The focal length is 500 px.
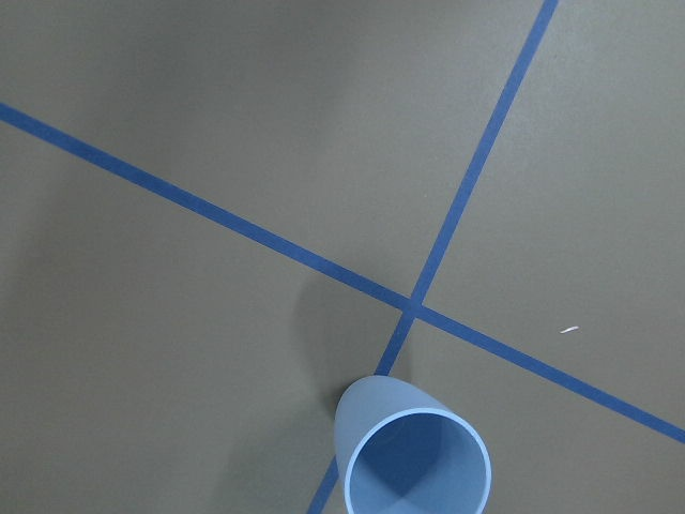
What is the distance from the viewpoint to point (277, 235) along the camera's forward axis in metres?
0.339

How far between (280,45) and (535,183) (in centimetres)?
20.5

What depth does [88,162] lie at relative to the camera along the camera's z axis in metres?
0.318

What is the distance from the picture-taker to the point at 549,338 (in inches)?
14.72

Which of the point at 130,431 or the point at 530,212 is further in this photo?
the point at 530,212

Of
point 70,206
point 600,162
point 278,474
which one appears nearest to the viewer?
point 70,206

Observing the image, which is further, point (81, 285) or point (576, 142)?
point (576, 142)

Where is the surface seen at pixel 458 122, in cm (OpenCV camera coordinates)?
(8.2, -9.8, 35.4)

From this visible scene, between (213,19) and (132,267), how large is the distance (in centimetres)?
17.0

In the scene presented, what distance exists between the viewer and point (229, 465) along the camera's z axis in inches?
13.48

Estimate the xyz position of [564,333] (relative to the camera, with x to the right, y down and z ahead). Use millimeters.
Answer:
(167, 56, 375)

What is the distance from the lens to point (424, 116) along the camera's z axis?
0.350 m

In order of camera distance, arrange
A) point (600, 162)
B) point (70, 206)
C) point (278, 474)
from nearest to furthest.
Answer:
point (70, 206), point (278, 474), point (600, 162)

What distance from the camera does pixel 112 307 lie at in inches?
12.79

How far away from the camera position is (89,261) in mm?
321

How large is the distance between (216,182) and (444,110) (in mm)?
166

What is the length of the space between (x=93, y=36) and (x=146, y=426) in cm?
25.5

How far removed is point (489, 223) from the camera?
36.1cm

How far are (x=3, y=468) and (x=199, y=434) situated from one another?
125mm

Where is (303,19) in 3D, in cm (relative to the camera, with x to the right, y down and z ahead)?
(-2.6, -16.1, 33.3)

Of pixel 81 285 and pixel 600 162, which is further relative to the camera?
pixel 600 162

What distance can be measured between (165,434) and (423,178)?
0.249m

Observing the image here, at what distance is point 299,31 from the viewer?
333 millimetres
